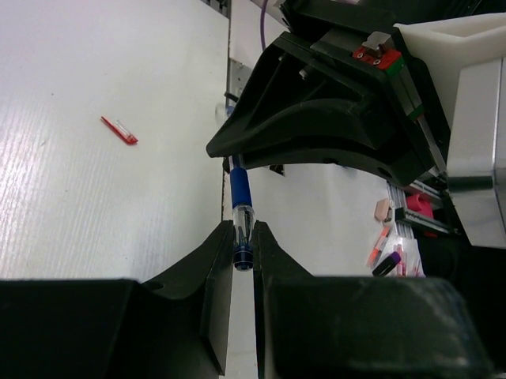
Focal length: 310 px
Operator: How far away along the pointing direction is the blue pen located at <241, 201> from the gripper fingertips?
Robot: 0.6 in more.
